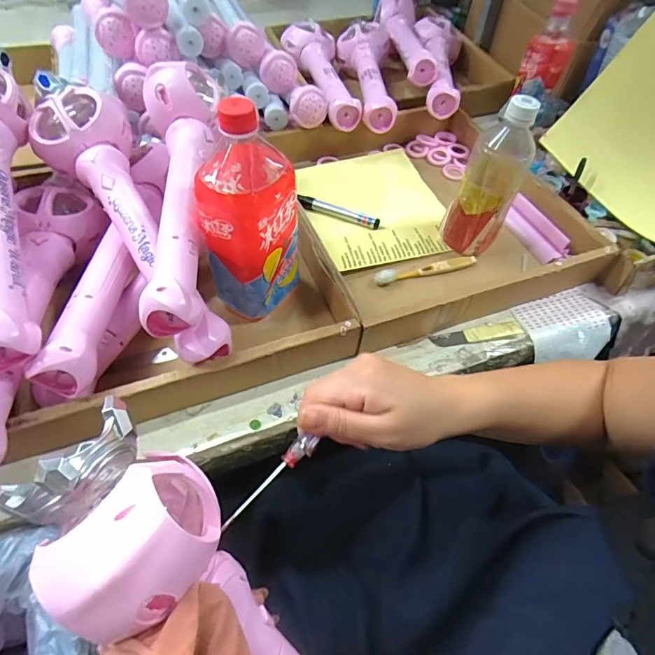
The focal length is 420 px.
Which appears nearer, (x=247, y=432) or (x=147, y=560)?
(x=147, y=560)

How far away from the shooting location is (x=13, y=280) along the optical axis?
0.34 metres

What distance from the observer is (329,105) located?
62.1 centimetres

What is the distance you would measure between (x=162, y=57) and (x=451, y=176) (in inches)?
17.71

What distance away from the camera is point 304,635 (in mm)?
387

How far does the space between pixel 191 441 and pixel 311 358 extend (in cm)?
14.0

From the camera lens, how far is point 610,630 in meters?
0.20

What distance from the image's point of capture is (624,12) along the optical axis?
2.072ft

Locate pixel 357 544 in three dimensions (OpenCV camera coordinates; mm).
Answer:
(35, 250, 488)

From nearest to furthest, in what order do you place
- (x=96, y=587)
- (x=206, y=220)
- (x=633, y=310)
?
(x=96, y=587) → (x=206, y=220) → (x=633, y=310)

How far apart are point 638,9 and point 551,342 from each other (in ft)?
1.78

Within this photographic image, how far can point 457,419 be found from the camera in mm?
295

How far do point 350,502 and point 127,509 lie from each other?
1.222 feet

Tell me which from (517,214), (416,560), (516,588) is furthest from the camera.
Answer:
(517,214)

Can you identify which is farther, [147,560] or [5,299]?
[5,299]

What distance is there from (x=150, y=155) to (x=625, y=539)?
566mm

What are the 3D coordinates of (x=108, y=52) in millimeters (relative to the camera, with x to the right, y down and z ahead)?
(-290, -363, 561)

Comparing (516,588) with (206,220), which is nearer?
(516,588)

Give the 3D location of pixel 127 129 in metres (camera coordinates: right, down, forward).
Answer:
(-0.223, -0.221, 0.473)

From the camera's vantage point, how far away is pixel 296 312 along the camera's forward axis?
501 mm

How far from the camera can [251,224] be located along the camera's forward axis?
0.37 meters

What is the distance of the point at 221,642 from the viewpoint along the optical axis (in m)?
0.21

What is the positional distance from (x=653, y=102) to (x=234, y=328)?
0.65 m
